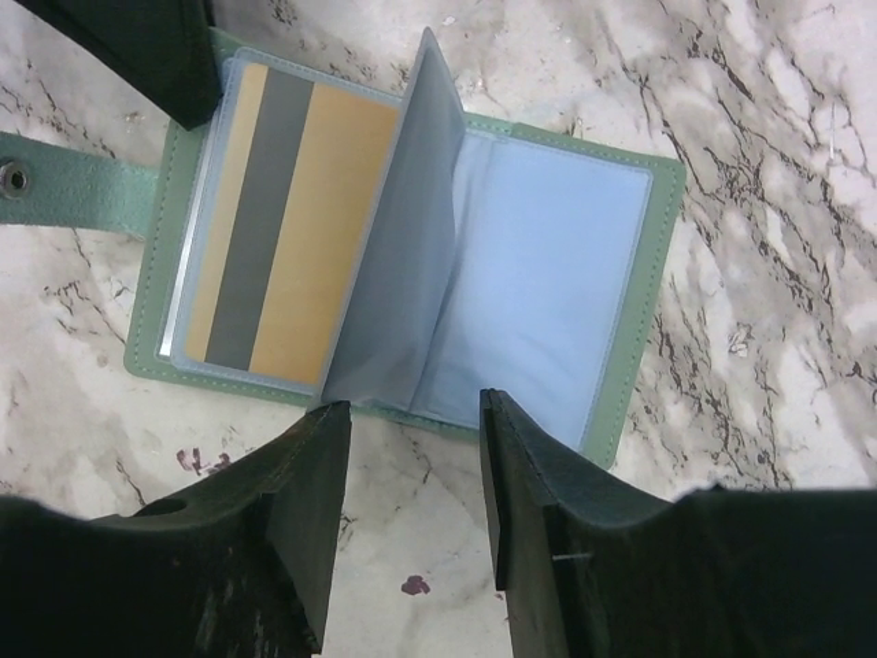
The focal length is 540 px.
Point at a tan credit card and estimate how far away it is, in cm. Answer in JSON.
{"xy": [309, 143], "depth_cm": 15.1}
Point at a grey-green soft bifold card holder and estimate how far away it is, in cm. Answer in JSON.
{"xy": [398, 257], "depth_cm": 14.2}
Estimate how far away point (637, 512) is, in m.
0.068
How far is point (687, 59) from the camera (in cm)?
17.3
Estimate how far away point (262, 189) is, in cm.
15.1
